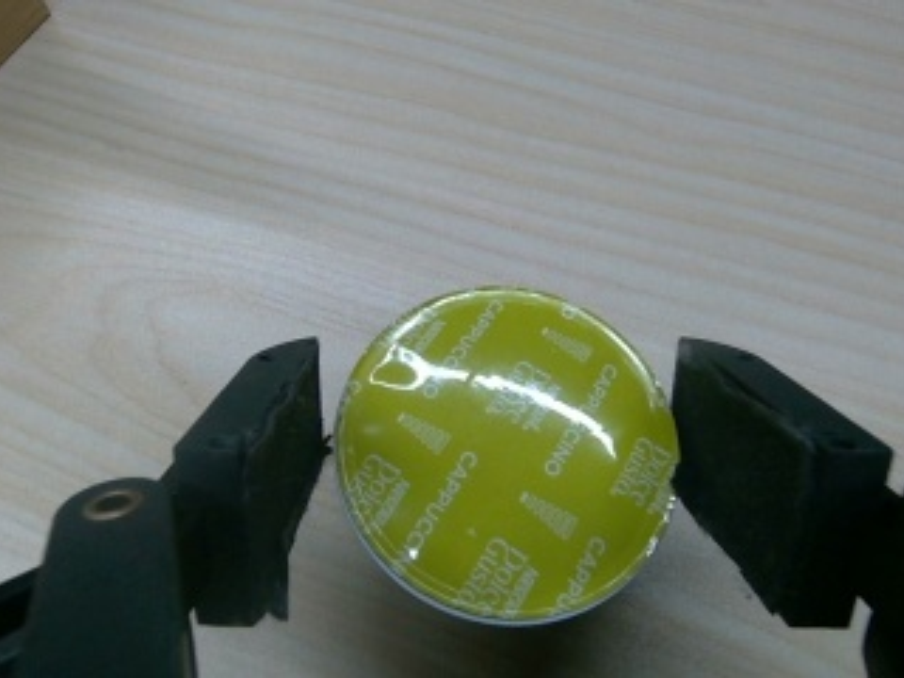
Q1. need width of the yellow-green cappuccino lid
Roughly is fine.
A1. 2 inches

